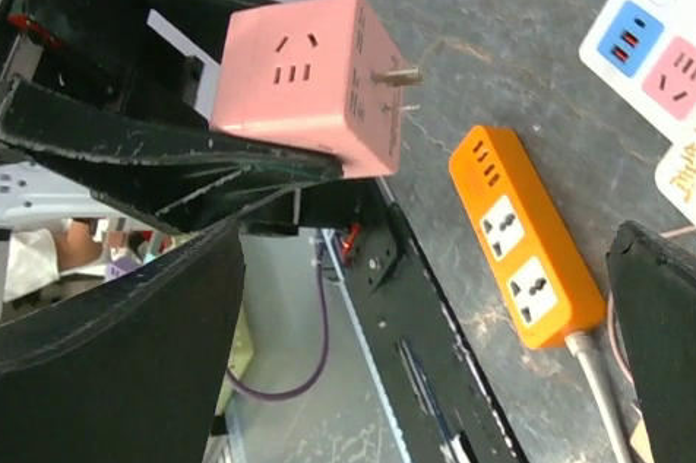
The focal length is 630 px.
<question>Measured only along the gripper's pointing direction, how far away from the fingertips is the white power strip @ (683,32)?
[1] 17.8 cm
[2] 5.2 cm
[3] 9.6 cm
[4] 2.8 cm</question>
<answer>[1] 17.8 cm</answer>
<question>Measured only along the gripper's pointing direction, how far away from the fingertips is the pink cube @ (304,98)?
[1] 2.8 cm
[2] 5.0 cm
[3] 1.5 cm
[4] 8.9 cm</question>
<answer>[4] 8.9 cm</answer>
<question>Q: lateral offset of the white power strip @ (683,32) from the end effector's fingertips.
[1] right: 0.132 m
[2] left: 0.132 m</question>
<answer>[1] right: 0.132 m</answer>
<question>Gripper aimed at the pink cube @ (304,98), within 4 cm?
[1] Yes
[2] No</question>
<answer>[2] No</answer>
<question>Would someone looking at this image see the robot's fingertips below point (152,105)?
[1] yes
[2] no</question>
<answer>[1] yes</answer>
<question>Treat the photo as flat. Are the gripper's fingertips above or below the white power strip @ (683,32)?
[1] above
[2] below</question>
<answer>[2] below</answer>
